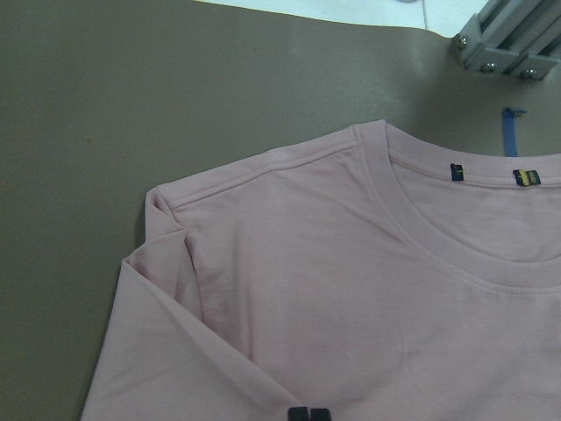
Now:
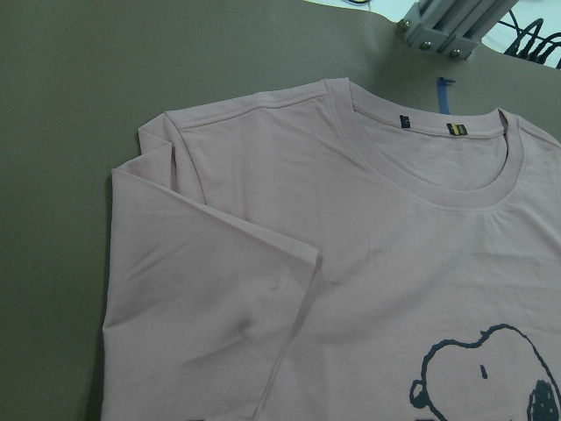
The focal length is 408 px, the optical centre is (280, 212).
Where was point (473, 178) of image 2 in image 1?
[547, 243]
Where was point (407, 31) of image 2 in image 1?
[463, 50]
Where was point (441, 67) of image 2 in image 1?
[508, 93]
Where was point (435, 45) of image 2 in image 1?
[500, 66]
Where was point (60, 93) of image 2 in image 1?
[38, 172]
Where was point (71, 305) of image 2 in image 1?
out of view
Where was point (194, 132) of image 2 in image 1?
[190, 208]
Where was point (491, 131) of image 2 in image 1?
out of view
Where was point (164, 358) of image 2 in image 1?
out of view
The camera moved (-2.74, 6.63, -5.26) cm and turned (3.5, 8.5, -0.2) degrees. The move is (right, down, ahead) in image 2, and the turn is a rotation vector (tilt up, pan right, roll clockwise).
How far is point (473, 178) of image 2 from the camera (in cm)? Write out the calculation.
In image 1: (547, 243)
Lens distortion: small
Corrected for the turn = (547, 243) rotated by (-3.5, -8.5, 0.2) degrees = (469, 266)
Disparity in y = 266 - 178 = 88 px
Pixels from centre = 266 - 212 = 54 px
Depth = (focal length * move down - pixels from centre * move ahead) / disparity = (408 * 6.63 - 54 * (-5.26)) / 88 = (2705.04 - (-284.04)) / 88 = 2989.08 / 88 = 34.0 cm
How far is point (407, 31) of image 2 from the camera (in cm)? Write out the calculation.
In image 1: (463, 50)
Lens distortion: small
Corrected for the turn = (463, 50) rotated by (-3.5, -8.5, 0.2) degrees = (392, 86)
Disparity in y = 86 - 31 = 55 px
Pixels from centre = 86 - 212 = -126 px
Depth = (focal length * move down - pixels from centre * move ahead) / disparity = (408 * 6.63 - (-126) * (-5.26)) / 55 = (2705.04 - 662.76) / 55 = 2042.28 / 55 = 37.1 cm
